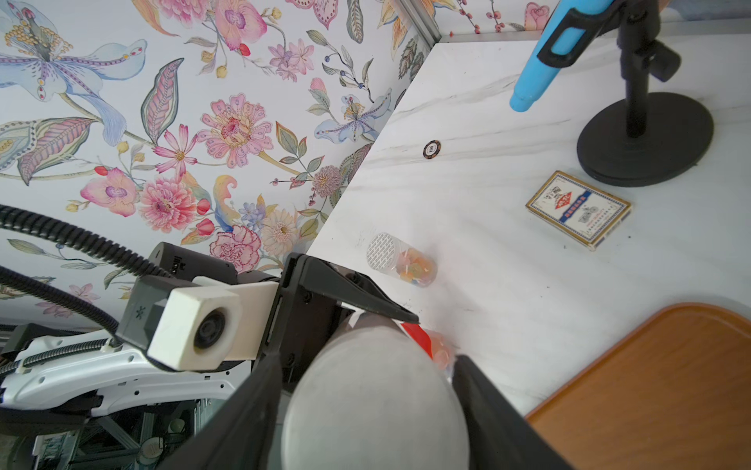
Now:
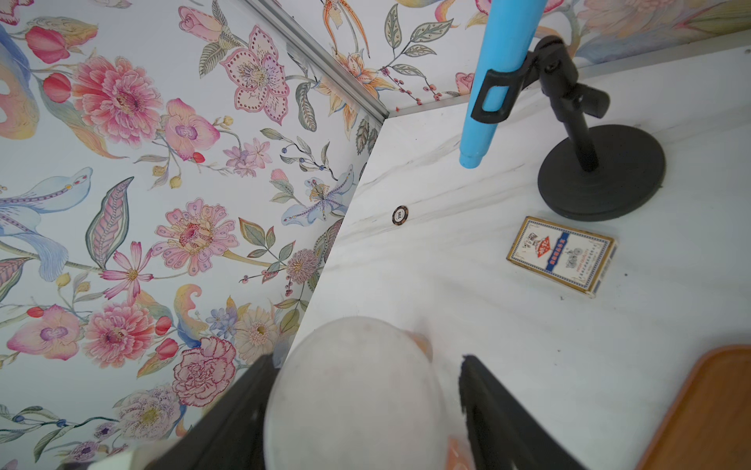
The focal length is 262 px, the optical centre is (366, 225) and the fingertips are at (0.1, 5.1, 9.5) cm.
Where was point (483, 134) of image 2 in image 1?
[542, 77]
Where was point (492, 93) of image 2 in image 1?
[566, 34]
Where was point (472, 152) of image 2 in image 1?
[525, 95]
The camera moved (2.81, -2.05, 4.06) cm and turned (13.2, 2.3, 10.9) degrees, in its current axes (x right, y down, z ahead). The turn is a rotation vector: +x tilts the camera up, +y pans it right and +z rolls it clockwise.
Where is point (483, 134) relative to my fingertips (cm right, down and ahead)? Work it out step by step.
Match in image 1: (542, 77)
Lens distortion: small
Without the rotation = (542, 77) rotated by (-13.2, -2.3, -10.9) degrees = (488, 126)
Shift in y = 126 − 134 = -8 px, too small to triangulate
Depth by eye ≈ 25.6 cm
Right of the camera ≈ 11.4 cm
Down from the camera ≈ -8.3 cm
Offset = (right, down, depth) − fingertips = (11.4, -8.3, 25.6) − (0.1, 5.1, 9.5) = (11.3, -13.4, 16.1) cm
Between the fingers? no
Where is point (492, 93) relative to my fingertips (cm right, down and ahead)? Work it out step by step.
Match in image 1: (566, 34)
Lens distortion: small
Without the rotation = (566, 34) rotated by (-13.2, -2.3, -10.9) degrees = (497, 91)
Shift in x = 497 − 492 = 5 px, too small to triangulate
Depth by eye ≈ 21.9 cm
Right of the camera ≈ 10.5 cm
Down from the camera ≈ -10.3 cm
Offset = (right, down, depth) − fingertips = (10.5, -10.3, 21.9) − (0.1, 5.1, 9.5) = (10.4, -15.4, 12.4) cm
Between the fingers? no
